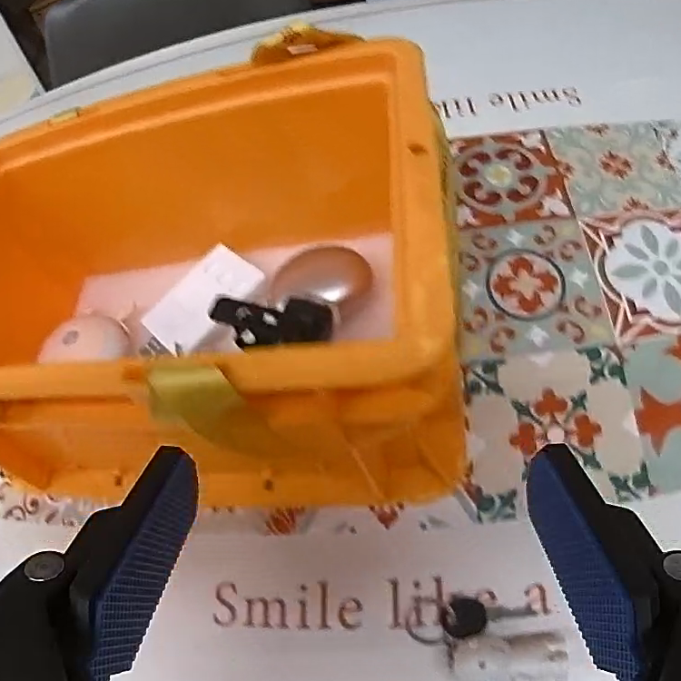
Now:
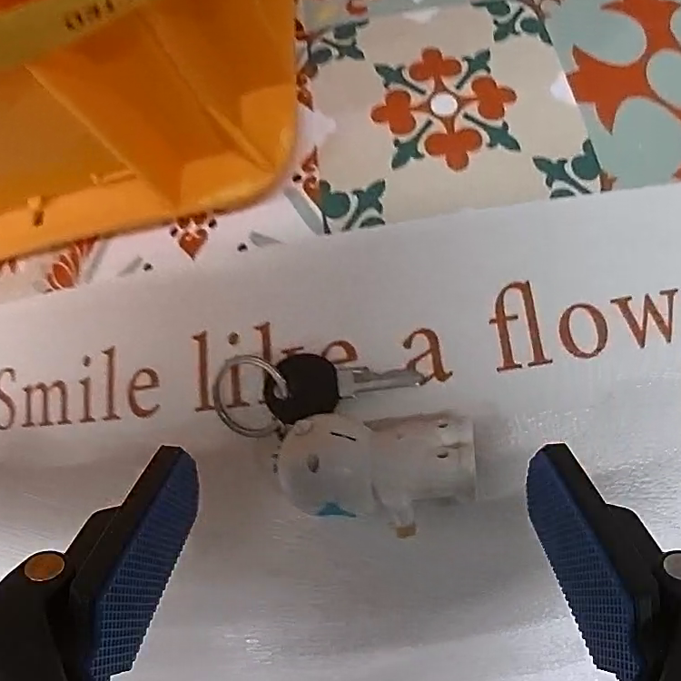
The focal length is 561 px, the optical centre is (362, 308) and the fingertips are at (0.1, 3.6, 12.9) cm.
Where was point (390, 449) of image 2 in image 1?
[519, 653]
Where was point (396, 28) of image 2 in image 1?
[525, 369]
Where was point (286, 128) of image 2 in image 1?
[460, 454]
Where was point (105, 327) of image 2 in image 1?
[317, 566]
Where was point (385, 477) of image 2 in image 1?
[516, 670]
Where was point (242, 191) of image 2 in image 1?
[429, 494]
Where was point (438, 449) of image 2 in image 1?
[547, 654]
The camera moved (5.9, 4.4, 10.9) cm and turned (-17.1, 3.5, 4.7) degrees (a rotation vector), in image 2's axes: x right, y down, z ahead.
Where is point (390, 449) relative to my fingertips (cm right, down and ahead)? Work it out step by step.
Match in image 1: (519, 653)
Lens distortion: too large to triangulate
Depth by eye ≈ 13.4 cm
Right of the camera = (x − centre x) × depth / focal length = (390 − 362) × 13.4 / 561 = 0.7 cm
Down from the camera = (y − centre y) × depth / focal length = (449 − 308) × 13.4 / 561 = 3.4 cm
Offset = (right, down, depth) − fingertips = (0.7, 3.4, 13.4) − (0.1, 3.6, 12.9) = (0.6, -0.2, 0.5) cm
Is that point where the fingertips would close? maybe
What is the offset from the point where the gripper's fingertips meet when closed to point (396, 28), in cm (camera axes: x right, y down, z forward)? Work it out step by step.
Match in image 1: (525, 369)
Lens distortion: too large to triangulate
Depth by eye ≈ 20.0 cm
Right of the camera ≈ 1.3 cm
Down from the camera ≈ -11.0 cm
Offset = (right, down, depth) − fingertips = (1.3, -11.0, 20.0) − (0.1, 3.6, 12.9) = (1.2, -14.6, 7.1) cm
Is that point where the fingertips would close? no
